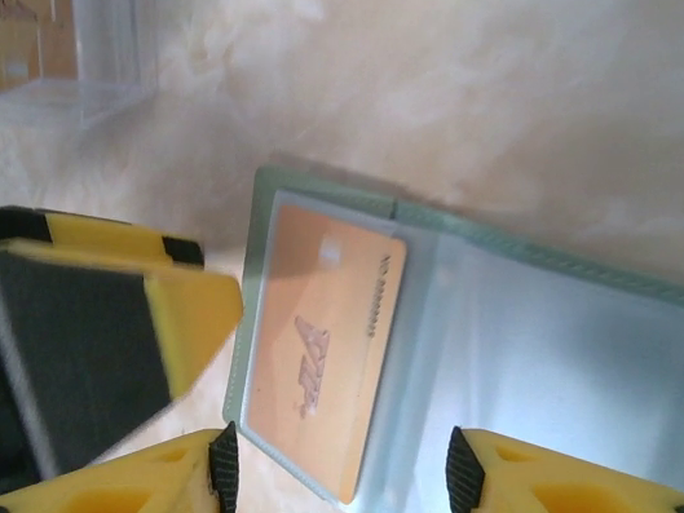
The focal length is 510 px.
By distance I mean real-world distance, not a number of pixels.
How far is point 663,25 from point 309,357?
13.9cm

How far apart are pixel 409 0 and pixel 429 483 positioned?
0.470 feet

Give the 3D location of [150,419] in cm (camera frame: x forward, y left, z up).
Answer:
(12.8, 4.9, -4.1)

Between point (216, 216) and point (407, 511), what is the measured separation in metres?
0.137

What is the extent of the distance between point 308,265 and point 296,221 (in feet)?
0.055

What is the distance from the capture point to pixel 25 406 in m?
0.115

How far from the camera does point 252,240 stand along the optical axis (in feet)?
0.665

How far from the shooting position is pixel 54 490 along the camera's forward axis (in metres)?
0.067

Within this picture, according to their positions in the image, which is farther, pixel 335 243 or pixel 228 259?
pixel 228 259

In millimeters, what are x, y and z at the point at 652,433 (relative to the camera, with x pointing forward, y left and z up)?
(111, -69, -39)

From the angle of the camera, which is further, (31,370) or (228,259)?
(228,259)

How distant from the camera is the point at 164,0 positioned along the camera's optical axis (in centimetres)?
23.7

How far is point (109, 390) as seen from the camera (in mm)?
122

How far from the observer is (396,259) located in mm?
156

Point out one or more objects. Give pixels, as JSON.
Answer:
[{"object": "clear stand", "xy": [106, 38]}]

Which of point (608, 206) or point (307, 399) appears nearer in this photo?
point (608, 206)

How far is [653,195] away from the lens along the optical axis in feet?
0.359

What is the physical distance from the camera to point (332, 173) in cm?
17.2
